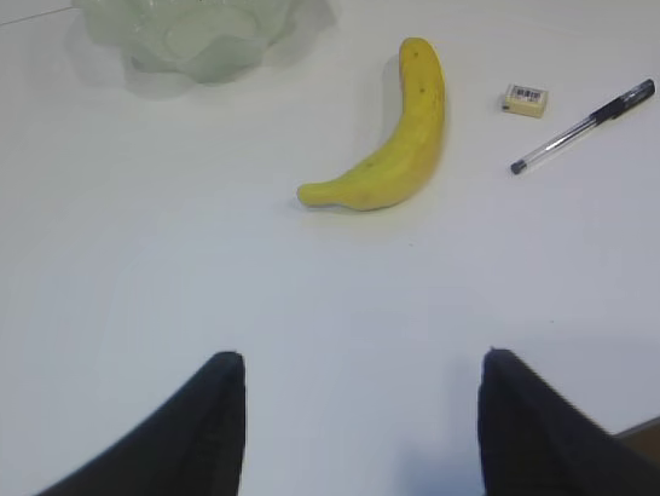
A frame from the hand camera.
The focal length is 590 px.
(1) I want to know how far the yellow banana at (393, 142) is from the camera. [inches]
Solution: In this image, the depth of the yellow banana at (393, 142) is roughly 16.7 inches.
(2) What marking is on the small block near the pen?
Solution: Dark barcode-like stripes
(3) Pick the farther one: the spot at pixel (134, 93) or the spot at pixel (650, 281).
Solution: Between the spot at pixel (134, 93) and the spot at pixel (650, 281), the object deeper in the scene is the spot at pixel (134, 93).
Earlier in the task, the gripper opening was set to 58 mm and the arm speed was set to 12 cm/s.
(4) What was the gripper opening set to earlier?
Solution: 58 mm
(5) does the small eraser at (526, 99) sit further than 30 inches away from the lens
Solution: No.
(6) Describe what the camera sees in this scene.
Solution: A yellow banana lies on a white table, with a small pale block and a clear pen with a black cap to its right. Part of a pale green, wavy-edged dish shows at the top left. Two dark gripper fingers reach in from the bottom, with nothing between them.
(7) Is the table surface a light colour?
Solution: Yes, it's white.
